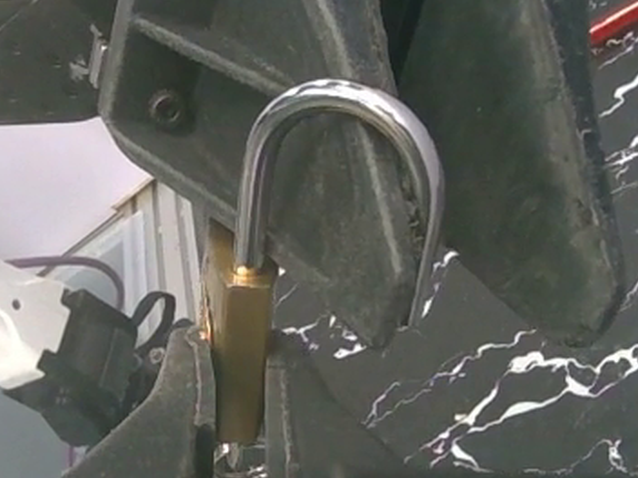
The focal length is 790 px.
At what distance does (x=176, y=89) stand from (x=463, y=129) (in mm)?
55

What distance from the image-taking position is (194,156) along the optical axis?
146 mm

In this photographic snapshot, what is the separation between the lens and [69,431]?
0.529m

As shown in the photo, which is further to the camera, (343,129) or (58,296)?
(58,296)

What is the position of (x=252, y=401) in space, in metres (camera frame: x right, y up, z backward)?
(-0.011, -0.025, -0.122)

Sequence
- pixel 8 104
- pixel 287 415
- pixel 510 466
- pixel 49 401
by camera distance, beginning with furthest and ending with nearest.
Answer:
pixel 49 401, pixel 510 466, pixel 8 104, pixel 287 415

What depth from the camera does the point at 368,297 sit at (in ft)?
0.356

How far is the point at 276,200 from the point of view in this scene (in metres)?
0.127

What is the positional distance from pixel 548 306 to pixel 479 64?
44 millimetres

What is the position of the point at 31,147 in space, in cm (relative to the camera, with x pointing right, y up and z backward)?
(-29.2, 9.3, -77.6)

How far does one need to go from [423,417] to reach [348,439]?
403mm

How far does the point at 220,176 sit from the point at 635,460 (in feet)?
1.084

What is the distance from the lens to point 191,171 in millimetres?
144

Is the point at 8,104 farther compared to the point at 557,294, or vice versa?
the point at 8,104

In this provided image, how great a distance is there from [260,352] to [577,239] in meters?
0.052

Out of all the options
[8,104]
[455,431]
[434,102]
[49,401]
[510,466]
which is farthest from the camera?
[49,401]

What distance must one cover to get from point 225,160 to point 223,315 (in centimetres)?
3.4

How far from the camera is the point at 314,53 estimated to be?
0.390 feet

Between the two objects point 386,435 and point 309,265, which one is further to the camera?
point 386,435

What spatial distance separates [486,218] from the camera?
139mm

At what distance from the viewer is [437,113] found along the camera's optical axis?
0.150 metres

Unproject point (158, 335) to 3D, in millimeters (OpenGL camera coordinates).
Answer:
(-136, -82, -655)

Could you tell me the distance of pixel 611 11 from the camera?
58.1 cm
